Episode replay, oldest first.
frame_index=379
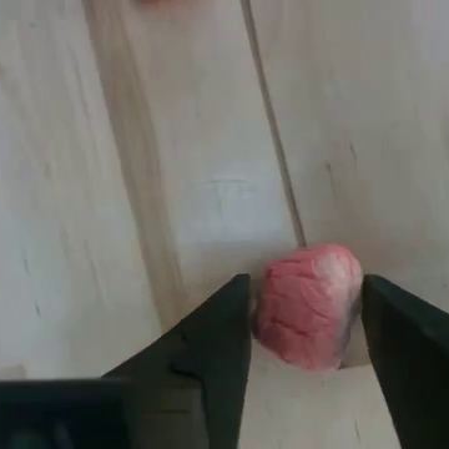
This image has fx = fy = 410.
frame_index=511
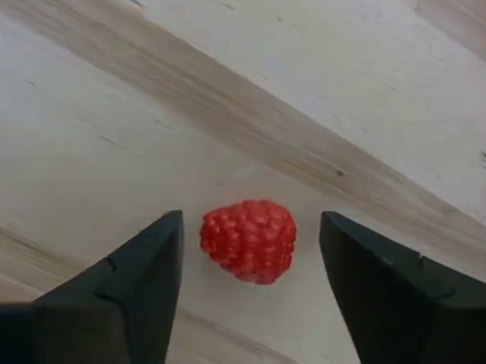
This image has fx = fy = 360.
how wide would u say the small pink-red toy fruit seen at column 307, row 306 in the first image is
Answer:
approximately 2.5 centimeters
